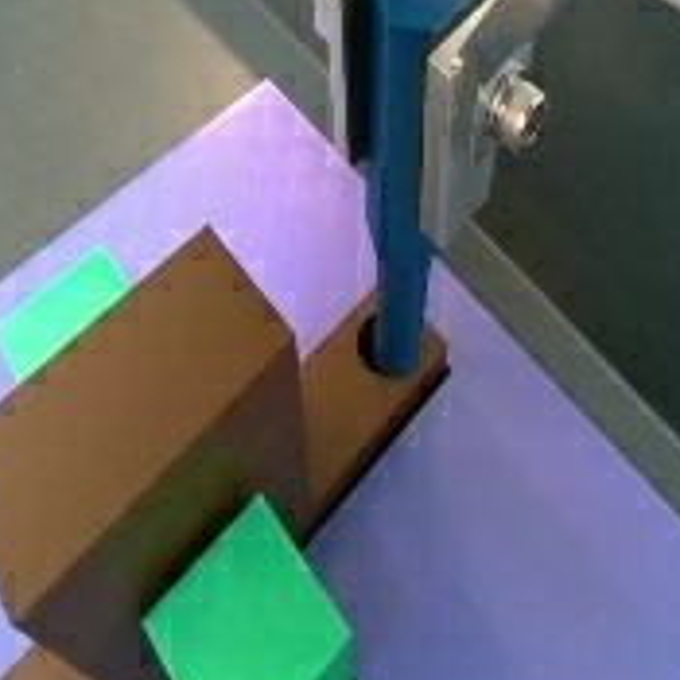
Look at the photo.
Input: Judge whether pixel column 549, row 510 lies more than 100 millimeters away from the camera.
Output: Yes
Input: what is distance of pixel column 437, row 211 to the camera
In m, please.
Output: About 0.136 meters
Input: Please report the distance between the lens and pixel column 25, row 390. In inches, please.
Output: About 4.6 inches
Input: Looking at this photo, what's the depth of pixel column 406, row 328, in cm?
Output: About 18.4 centimeters
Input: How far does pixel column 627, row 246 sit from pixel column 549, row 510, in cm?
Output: About 10.6 centimeters
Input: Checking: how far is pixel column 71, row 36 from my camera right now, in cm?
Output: About 36.1 centimeters
